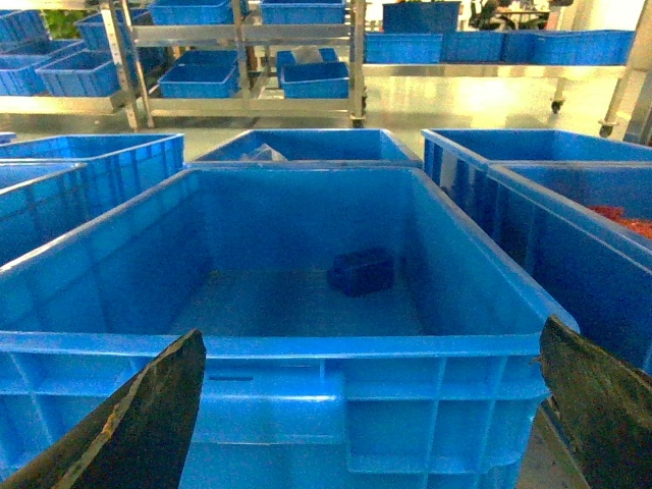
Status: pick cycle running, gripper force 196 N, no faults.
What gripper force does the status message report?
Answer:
196 N
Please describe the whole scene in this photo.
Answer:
A large blue plastic bin sits in the foreground with a small dark blue object inside it, and dark gripper fingers reach in from both lower sides. More blue bins stand around it. Behind them are metal racks holding more blue containers.
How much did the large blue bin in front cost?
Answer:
Can't tell from the photo.
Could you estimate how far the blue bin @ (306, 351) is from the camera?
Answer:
about 16.9 cm
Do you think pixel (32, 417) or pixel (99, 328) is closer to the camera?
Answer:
pixel (32, 417)
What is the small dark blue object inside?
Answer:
The large blue bin in front.
